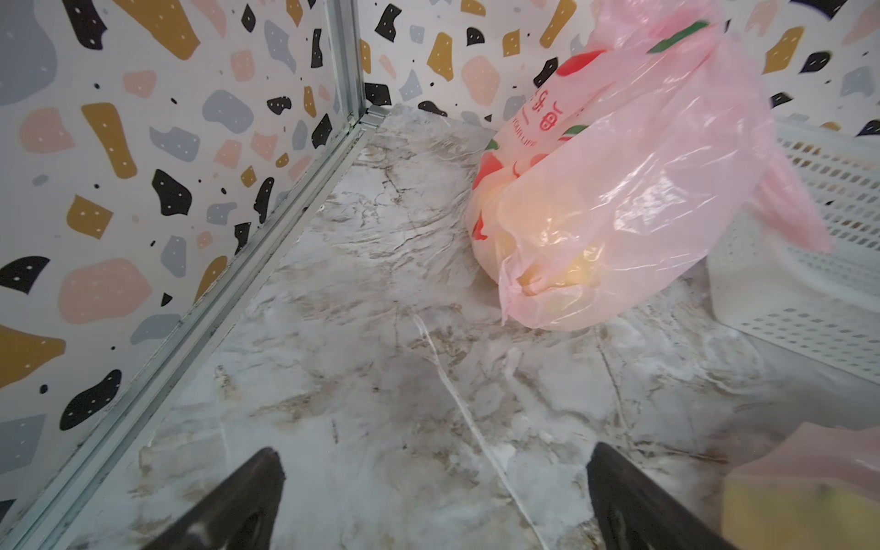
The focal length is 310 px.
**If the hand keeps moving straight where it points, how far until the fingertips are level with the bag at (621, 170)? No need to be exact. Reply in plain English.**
To be level with the bag at (621, 170), the gripper must still advance 14 centimetres.

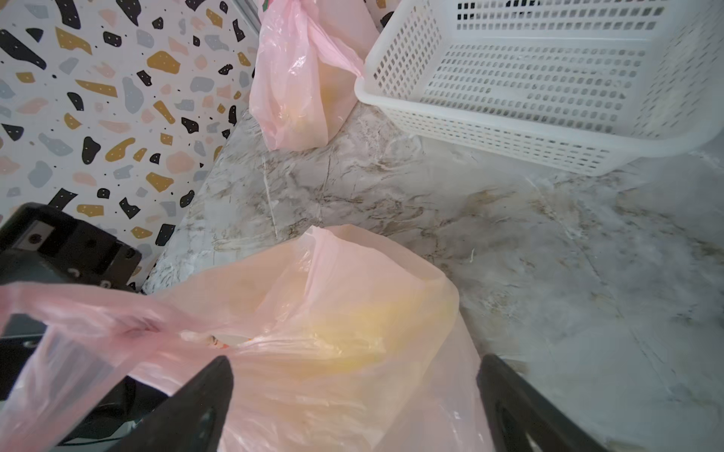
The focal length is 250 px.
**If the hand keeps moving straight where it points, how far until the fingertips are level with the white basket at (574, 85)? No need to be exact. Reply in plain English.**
To be level with the white basket at (574, 85), the gripper must still advance 32 centimetres.

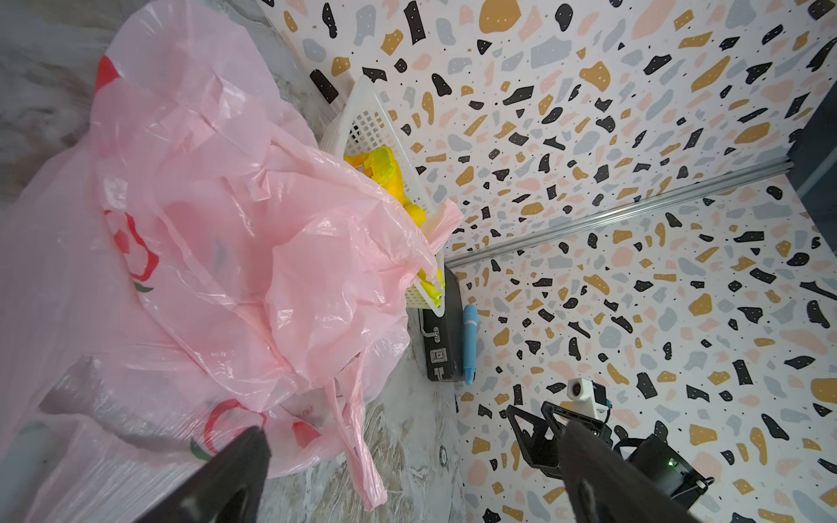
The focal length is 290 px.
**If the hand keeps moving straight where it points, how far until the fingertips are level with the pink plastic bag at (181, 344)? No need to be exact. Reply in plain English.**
To be level with the pink plastic bag at (181, 344), the gripper must still advance 12 centimetres.

